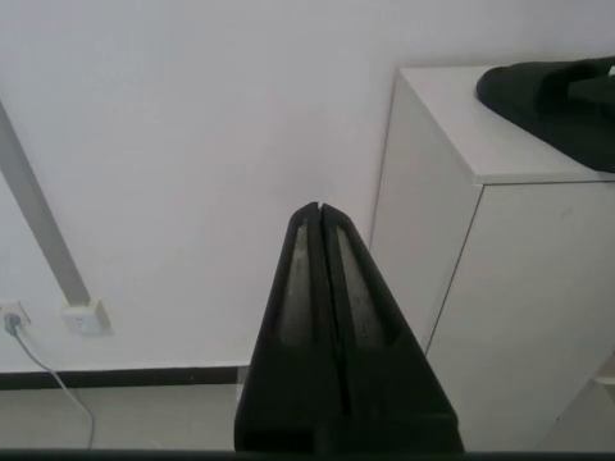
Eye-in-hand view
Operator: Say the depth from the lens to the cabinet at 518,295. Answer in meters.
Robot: approximately 0.450 m
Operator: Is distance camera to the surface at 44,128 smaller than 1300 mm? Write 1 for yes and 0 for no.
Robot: 1
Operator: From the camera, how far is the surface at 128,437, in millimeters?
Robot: approximately 872 mm
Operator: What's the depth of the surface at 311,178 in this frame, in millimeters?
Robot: approximately 661 mm
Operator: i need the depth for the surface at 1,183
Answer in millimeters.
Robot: approximately 614 mm
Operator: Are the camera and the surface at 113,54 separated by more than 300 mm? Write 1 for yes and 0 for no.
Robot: 1
